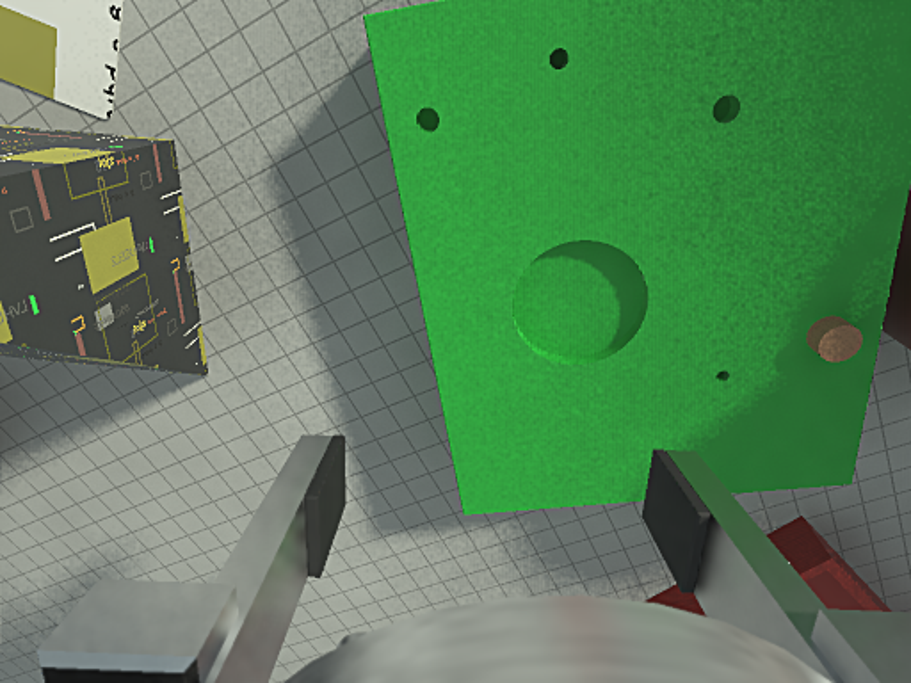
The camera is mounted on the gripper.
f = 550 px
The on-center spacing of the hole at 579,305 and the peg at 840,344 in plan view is 3.1 inches.
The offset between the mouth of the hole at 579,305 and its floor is 0.2 inches.
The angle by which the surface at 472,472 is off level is 0°.
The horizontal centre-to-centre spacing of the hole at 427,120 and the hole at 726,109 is 3.2 inches.
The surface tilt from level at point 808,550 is 90°.
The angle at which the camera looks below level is 64°.
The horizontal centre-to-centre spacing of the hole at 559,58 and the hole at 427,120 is 1.5 inches.
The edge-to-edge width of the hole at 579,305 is 1.7 inches.
